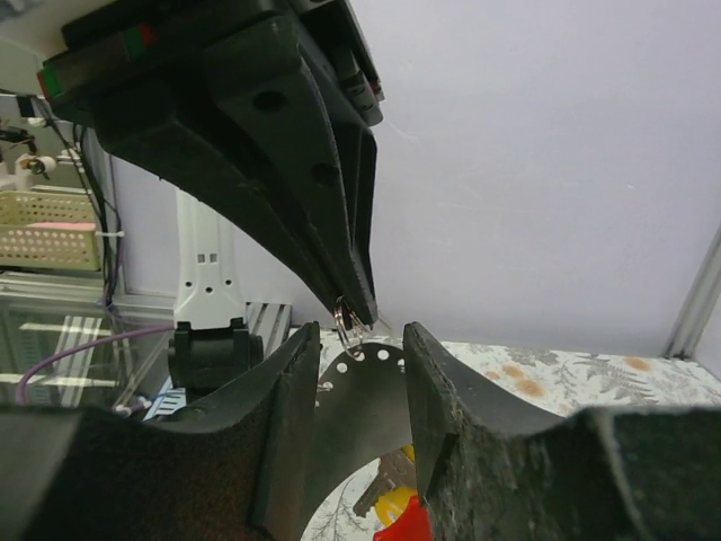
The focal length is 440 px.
hey which is further back, the point at x=150, y=114 or the point at x=347, y=220
the point at x=347, y=220
closest to cam between the point at x=656, y=373 and the point at x=232, y=519?
the point at x=232, y=519
Determine the distance from the point at x=448, y=23 to the point at x=499, y=70.
around 9.9 cm
